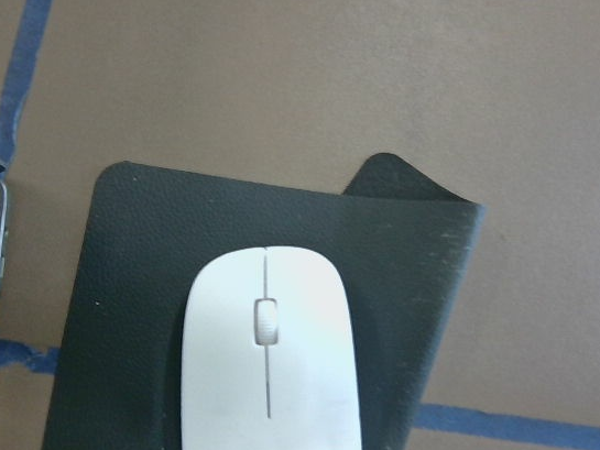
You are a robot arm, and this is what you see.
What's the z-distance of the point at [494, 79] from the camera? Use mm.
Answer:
approximately 224 mm
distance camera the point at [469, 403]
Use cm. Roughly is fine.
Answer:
approximately 20 cm
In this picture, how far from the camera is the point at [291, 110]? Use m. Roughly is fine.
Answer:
approximately 0.21 m
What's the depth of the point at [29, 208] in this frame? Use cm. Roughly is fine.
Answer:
approximately 19 cm
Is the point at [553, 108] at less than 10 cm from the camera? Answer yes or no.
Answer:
no
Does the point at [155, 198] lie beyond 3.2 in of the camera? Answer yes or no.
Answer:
yes
